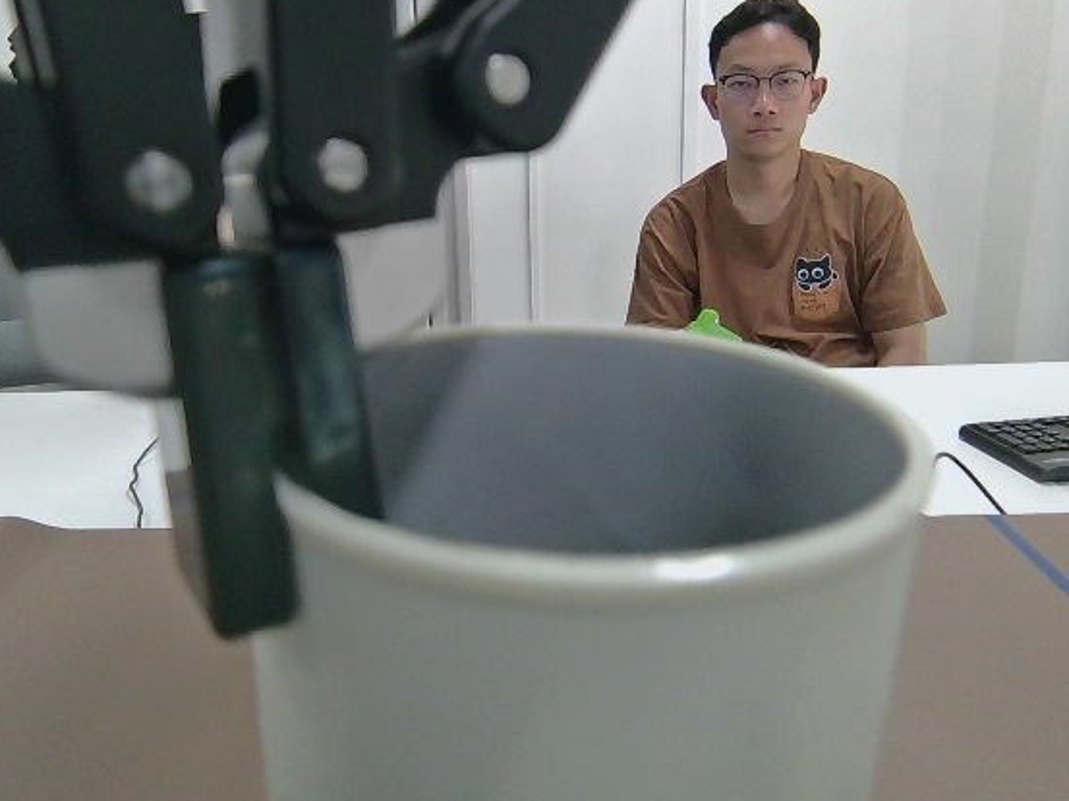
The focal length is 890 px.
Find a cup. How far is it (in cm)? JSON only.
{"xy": [629, 587], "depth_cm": 7.8}
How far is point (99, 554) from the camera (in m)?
0.66
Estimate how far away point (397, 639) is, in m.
0.09
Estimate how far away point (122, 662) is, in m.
0.53
